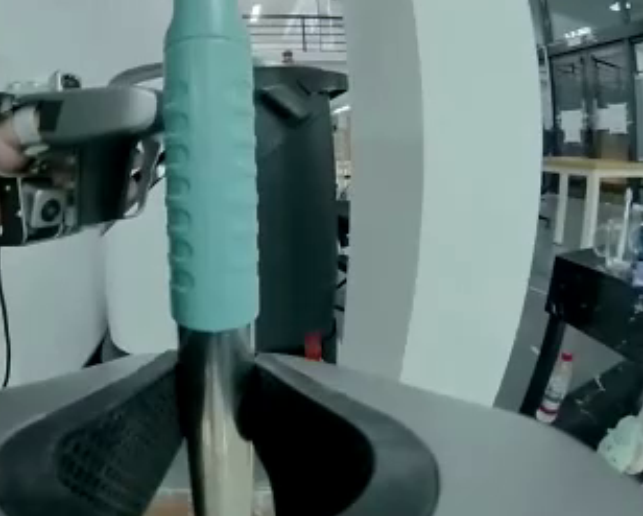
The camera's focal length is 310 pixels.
More than 1 m between the camera and the spot at (24, 268)? True or false?
False.
What distance separates the spot at (128, 339) from the spot at (497, 32) in meters?
1.030 m.
Tell me the distance between the camera and the spot at (497, 32). (Unit: meters)
0.344 m.
Can you tell me which is farther away, the spot at (97, 310) or the spot at (128, 339)?
The spot at (97, 310).
Tell me: the spot at (72, 329) or the spot at (383, 132), which is nearer the camera?
The spot at (383, 132).
